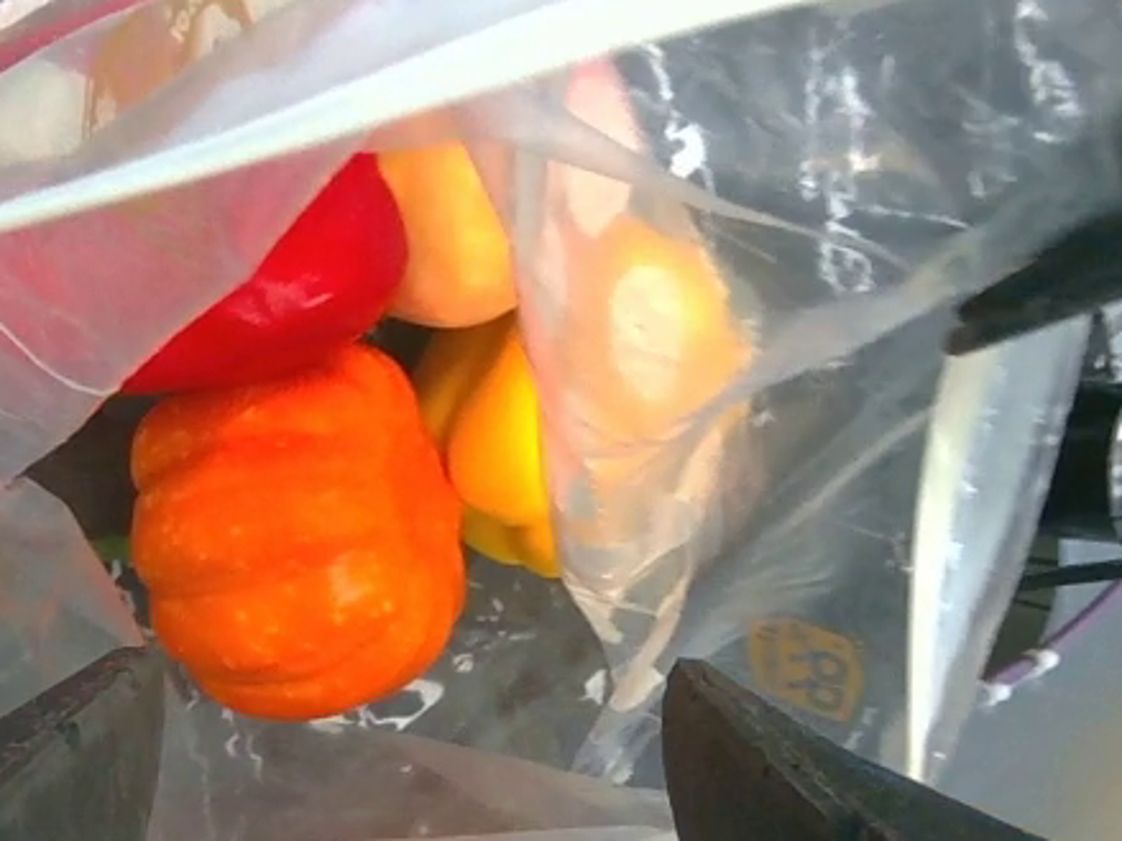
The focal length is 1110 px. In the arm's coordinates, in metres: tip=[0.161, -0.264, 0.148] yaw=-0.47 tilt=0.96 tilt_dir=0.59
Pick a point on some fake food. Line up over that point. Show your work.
Fake food: pixel (297, 558)
Where the gripper would land: (196, 618)
Gap right in the picture ≈ 0.015 m
Gap up in the picture ≈ 0.011 m
Picture right, in the arm's axes = (cos(yaw), sin(yaw)) = (cos(-0.47), sin(-0.47)) = (0.892, -0.453)
Picture up, in the arm's axes = (-sin(yaw), cos(yaw)) = (0.453, 0.892)
Move = gap right * picture right + gap up * picture up = 0.015 * (0.892, -0.453) + 0.011 * (0.453, 0.892) = (0.018, 0.003) m
New position = tip + move = (0.161, -0.264) + (0.018, 0.003) = (0.179, -0.261) m
Distance to move = sqrt(0.018^2 + 0.003^2) = 0.018 m
Lined up to begin with (within 0.02 m)? 0.018 < 0.02, so yes
